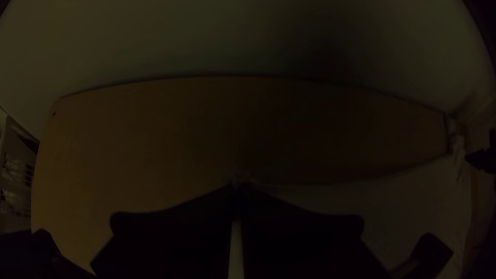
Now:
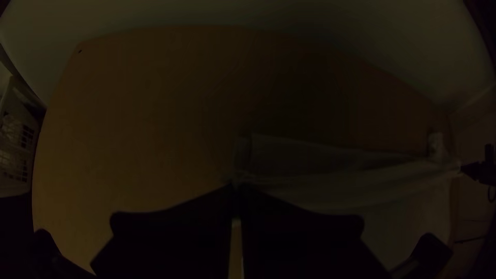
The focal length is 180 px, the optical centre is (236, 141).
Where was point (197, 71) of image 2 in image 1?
[169, 159]
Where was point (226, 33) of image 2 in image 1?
[207, 88]
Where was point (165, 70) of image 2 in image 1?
[132, 156]
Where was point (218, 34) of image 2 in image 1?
[197, 91]
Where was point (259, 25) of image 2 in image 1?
[253, 67]
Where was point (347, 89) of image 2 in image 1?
[372, 149]
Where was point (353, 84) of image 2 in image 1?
[378, 140]
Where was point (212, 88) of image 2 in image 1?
[187, 186]
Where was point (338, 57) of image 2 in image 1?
[359, 99]
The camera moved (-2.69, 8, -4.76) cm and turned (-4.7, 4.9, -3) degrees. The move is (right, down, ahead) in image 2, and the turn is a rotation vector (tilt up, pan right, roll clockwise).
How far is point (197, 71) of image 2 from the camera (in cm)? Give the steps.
Same point in image 1: (169, 159)
Lens distortion: too large to triangulate
Depth by eye ~ 19.0 cm
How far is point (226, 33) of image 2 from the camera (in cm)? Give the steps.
Same point in image 1: (207, 88)
Lens distortion: too large to triangulate
Depth by eye ~ 21.8 cm
